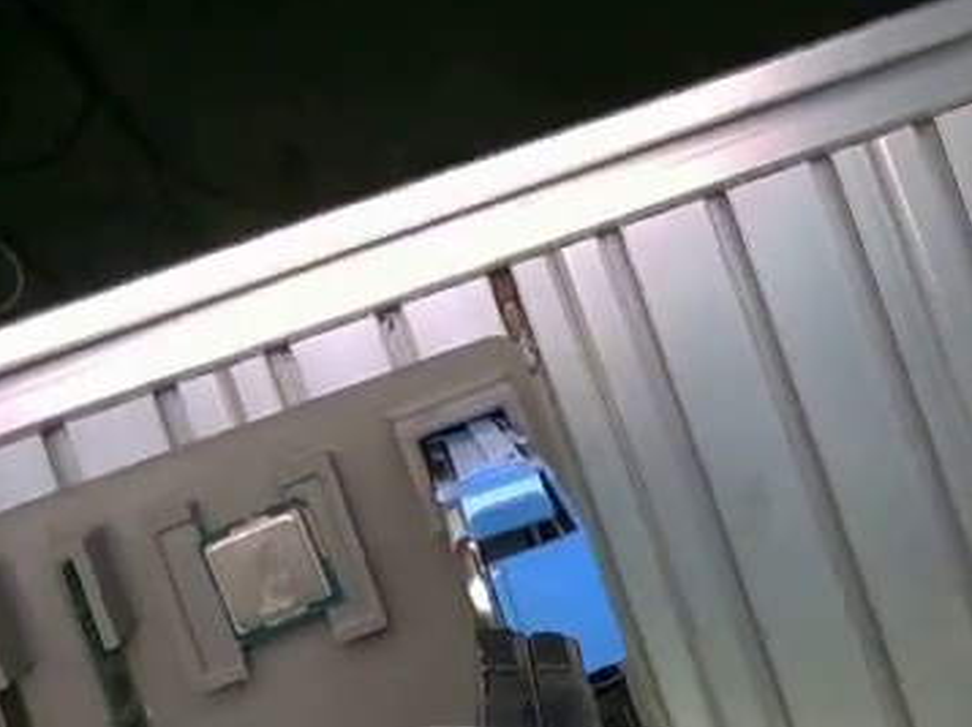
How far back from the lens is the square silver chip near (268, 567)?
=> 0.343m
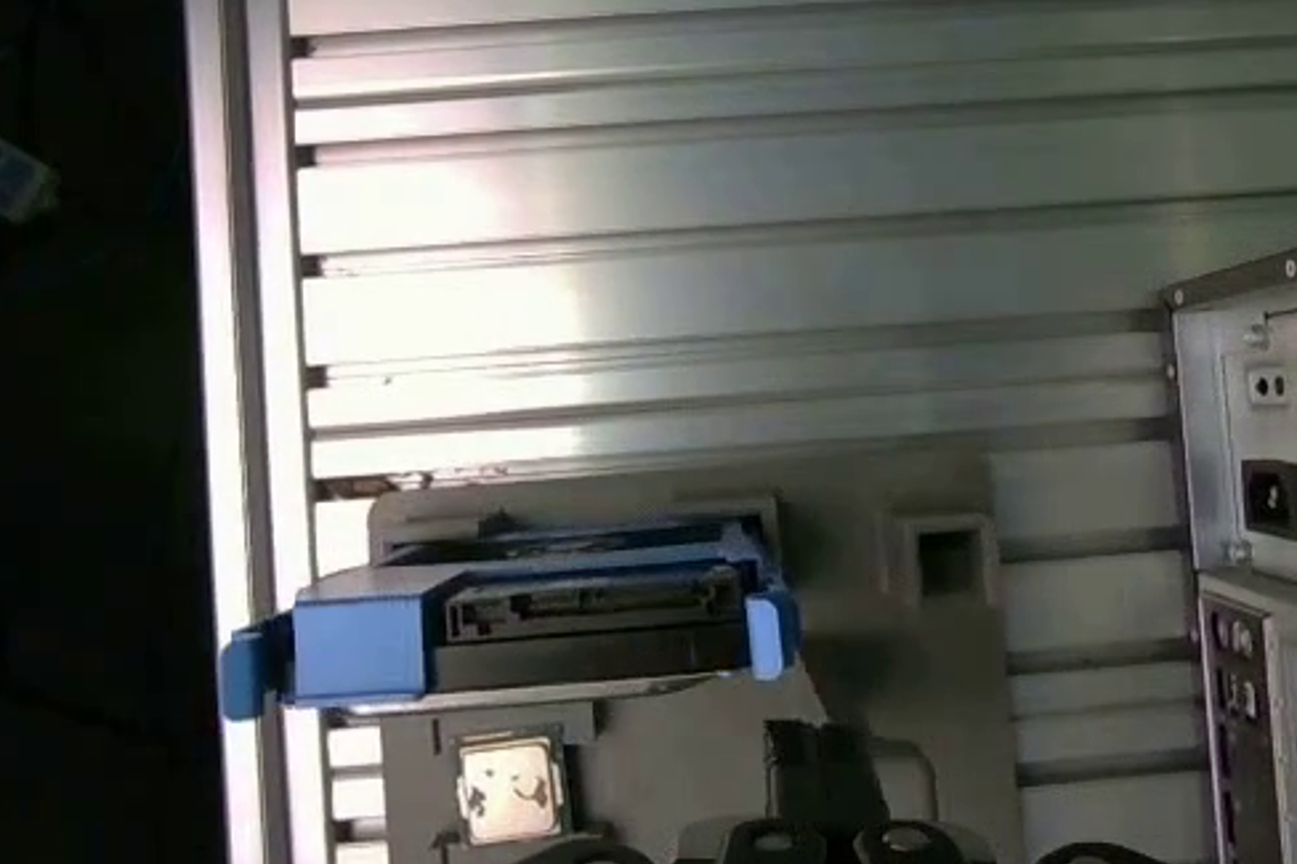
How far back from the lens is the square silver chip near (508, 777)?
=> 0.348m
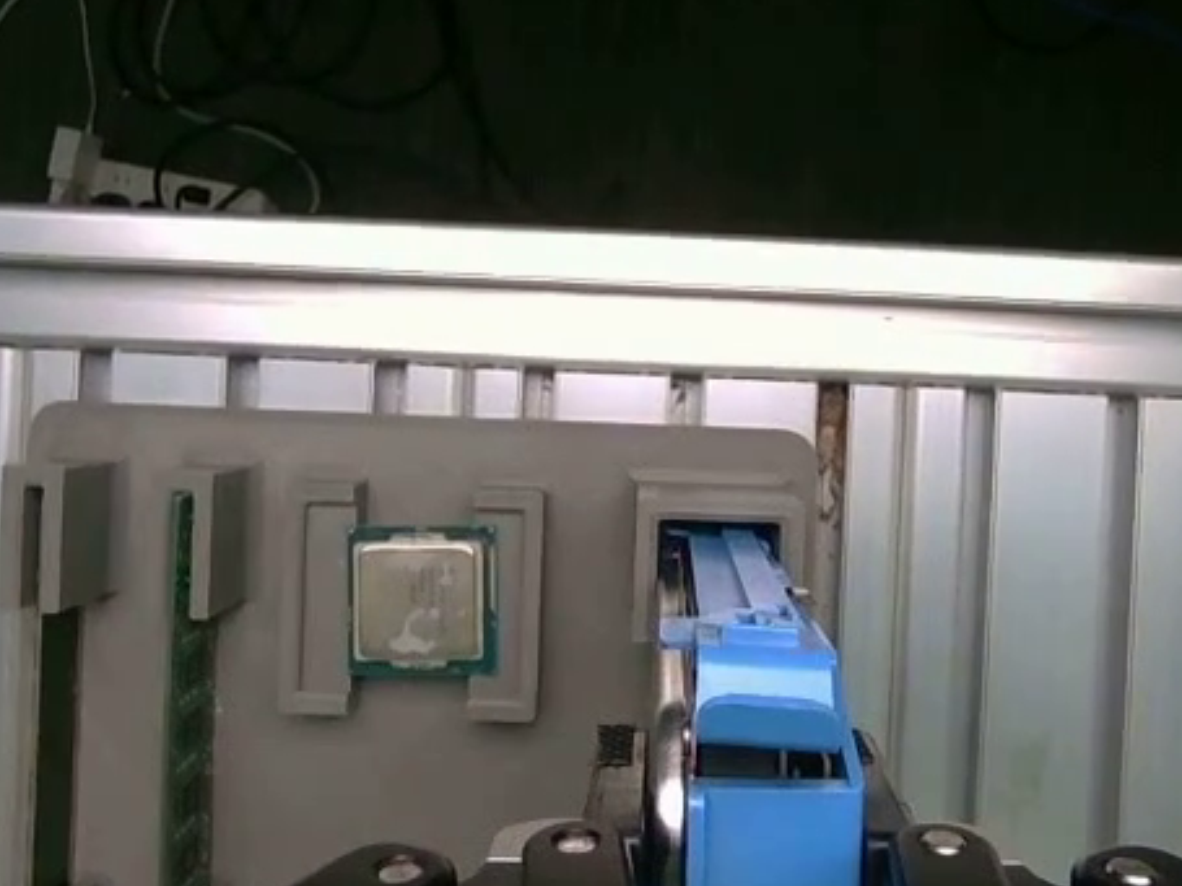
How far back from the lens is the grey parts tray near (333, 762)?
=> 0.267m
